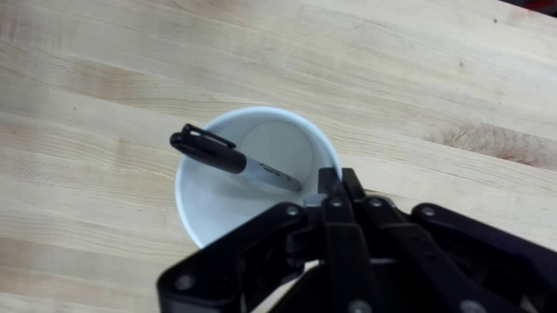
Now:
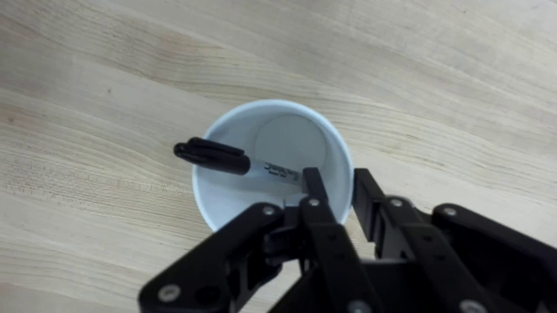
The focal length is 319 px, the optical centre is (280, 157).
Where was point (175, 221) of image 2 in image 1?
[129, 191]
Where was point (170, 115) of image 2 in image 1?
[117, 121]
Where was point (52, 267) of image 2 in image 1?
[51, 228]
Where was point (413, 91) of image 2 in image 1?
[279, 91]
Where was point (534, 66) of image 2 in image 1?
[363, 67]
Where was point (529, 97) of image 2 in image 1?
[363, 88]
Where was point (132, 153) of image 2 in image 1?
[95, 148]
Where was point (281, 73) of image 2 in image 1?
[187, 87]
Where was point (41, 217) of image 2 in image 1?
[41, 194]
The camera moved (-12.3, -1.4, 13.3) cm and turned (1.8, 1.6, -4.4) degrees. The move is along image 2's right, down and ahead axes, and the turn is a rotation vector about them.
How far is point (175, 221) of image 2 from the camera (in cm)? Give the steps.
In image 1: (129, 191)
Lens distortion: small
Corrected for the turn = (129, 191) rotated by (-1.8, -1.6, 4.4) degrees = (115, 189)
Shift in x = 115 - 175 = -60 px
Pixels from centre = 115 - 280 = -165 px
Depth = (focal length * move right - pixels from centre * move ahead) / shift = (319 * (-12.3) - (-165) * 13.3) / (-60) = (-3923.7 - (-2194.5)) / (-60) = -1729.2 / (-60) = 28.8 cm
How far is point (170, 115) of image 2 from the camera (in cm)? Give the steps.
In image 1: (117, 121)
Lens distortion: small
Corrected for the turn = (117, 121) rotated by (-1.8, -1.6, 4.4) degrees = (109, 118)
Shift in x = 109 - 170 = -61 px
Pixels from centre = 109 - 280 = -171 px
Depth = (focal length * move right - pixels from centre * move ahead) / shift = (319 * (-12.3) - (-171) * 13.3) / (-61) = (-3923.7 - (-2274.3)) / (-61) = -1649.4 / (-61) = 27.0 cm
